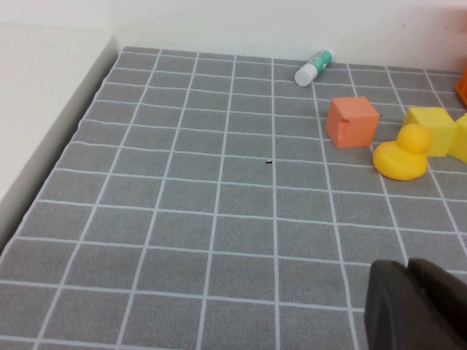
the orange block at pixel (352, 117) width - 5.0 centimeters
